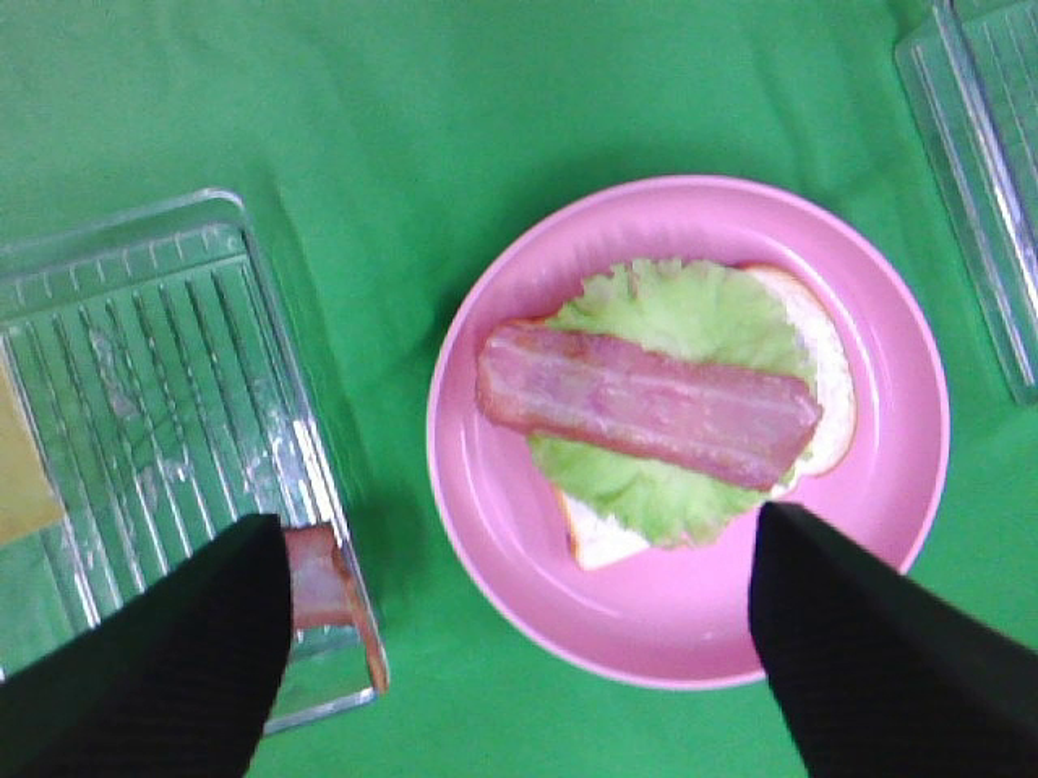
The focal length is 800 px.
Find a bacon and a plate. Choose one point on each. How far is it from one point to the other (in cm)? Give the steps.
Bacon: at (737, 425), depth ≈ 31.7 cm
Plate: at (654, 619), depth ≈ 34.0 cm
Difference in the image plane ≈ 8.9 cm
Depth difference = 34.0 - 31.7 = 2.3 cm
Distance = √(difference in the image plane² + depth difference²) = √(8.9² + 2.3²) = 9.2 cm
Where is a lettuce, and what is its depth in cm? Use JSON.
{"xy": [701, 312], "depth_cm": 32.1}
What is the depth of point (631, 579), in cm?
34.3
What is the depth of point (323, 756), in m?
0.34
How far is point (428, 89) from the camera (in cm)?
34.0
